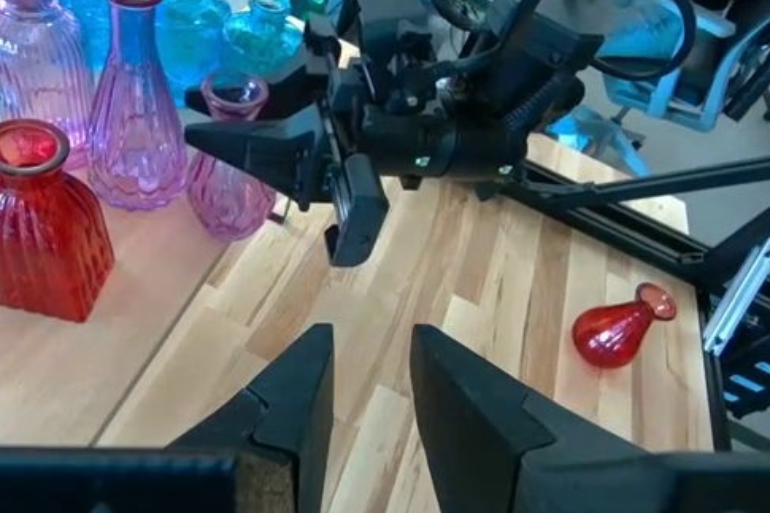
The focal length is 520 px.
Q: Up or down in the image to point at the blue vase at [262, 38]? Reply in plain English.
A: Shift up, then it points at the blue vase at [262, 38].
Q: How far in front of the end effector tip, along its axis, is the ribbed pink vase at [231, 197] in inches? Reply in plain English.
A: About 9.2 in.
Q: How much do the fingers need to go left or right to get in line with the blue vase at [262, 38] in inches? Reply in plain English.
A: 2.4 in to the left to line up with the blue vase at [262, 38].
Q: Estimate how far the ribbed pink vase at [231, 197] sits to the left or right of the gripper tips. Report lengths in inches. Reply in plain English.
A: It comes to 3.0 in to the left.
Q: In the approach direction, what's the distance between the fingertips and the blue vase at [262, 38] in inches? Reply in plain English.
A: Looks like 11.9 in.
